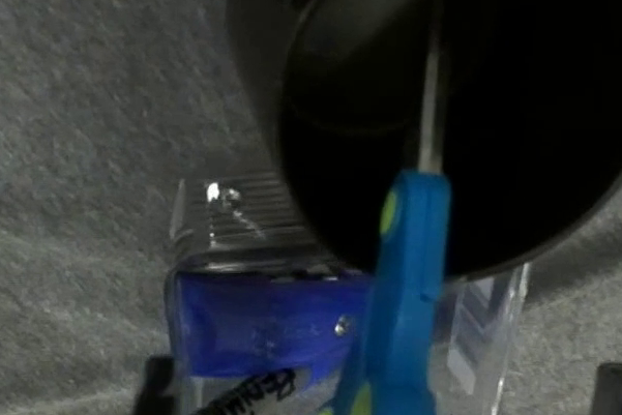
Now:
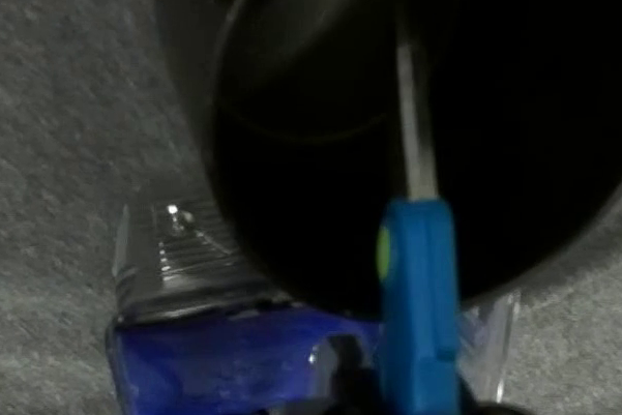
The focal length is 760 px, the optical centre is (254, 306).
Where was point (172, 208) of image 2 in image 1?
[215, 190]
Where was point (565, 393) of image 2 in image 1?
[567, 393]
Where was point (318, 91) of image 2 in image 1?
[362, 89]
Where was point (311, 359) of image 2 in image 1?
[337, 329]
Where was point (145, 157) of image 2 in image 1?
[202, 138]
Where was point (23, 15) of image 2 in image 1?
[110, 3]
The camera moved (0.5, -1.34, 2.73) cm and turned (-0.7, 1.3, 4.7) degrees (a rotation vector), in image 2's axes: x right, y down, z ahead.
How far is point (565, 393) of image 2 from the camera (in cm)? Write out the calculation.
Match in image 1: (567, 393)
Lens distortion: small
With the camera's turn undone = (567, 393) rotated by (0.7, -1.3, -4.7) degrees = (552, 358)
Shift in y = 358 - 393 = -35 px
Pixels from centre = 358 - 306 = 52 px
Depth = (focal length * move down - pixels from centre * move ahead) / shift = (760 * (-1.34) - 52 * 2.73) / (-35) = (-1018.4 - 141.96) / (-35) = -1160.36 / (-35) = 33.2 cm
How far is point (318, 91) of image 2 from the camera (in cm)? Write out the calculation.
Match in image 1: (362, 89)
Lens distortion: small
With the camera's turn undone = (362, 89) rotated by (0.7, -1.3, -4.7) degrees = (326, 72)
Shift in y = 72 - 91 = -19 px
Pixels from centre = 72 - 306 = -234 px
Depth = (focal length * move down - pixels from centre * move ahead) / shift = (760 * (-1.34) - (-234) * 2.73) / (-19) = (-1018.4 - (-638.82)) / (-19) = -379.58 / (-19) = 20.0 cm
